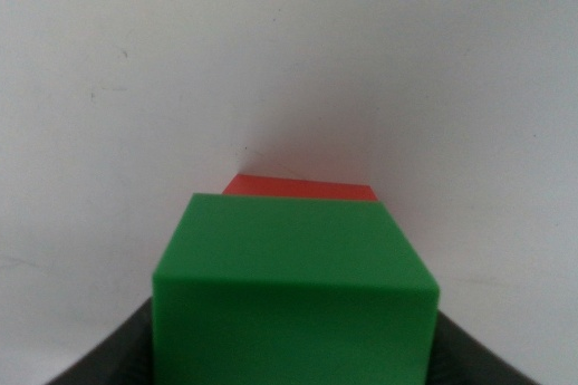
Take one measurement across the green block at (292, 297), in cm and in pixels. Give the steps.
Actual span ≈ 5.3 cm
Edges: (152, 297), (439, 297)
Span in pixels = 439 - 152 = 287 px
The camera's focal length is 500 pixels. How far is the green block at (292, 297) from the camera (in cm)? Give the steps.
Distance = focal length · actual span / span in pixels = 500 · 5.3 / 287 = 9.2 cm
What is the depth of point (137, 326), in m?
0.099
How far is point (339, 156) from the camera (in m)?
0.173
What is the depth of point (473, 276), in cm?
17.7
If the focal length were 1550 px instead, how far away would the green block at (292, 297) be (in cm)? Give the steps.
Distance = focal length · actual span / span in pixels = 1550 · 5.3 / 287 = 28.6 cm
